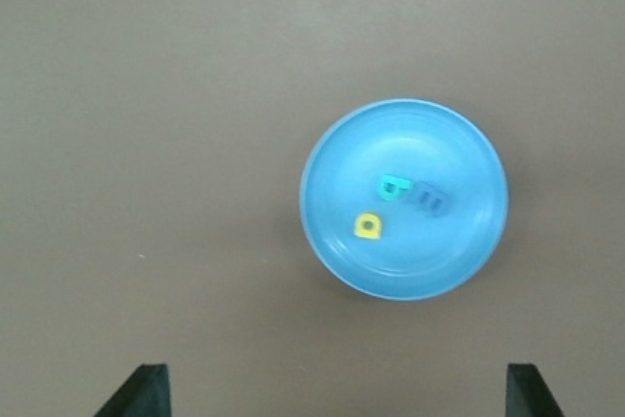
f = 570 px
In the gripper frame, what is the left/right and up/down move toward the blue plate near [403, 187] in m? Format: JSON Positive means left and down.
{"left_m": -0.036, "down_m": -0.001}
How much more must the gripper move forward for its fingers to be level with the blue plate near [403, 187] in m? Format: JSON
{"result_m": 0.399}
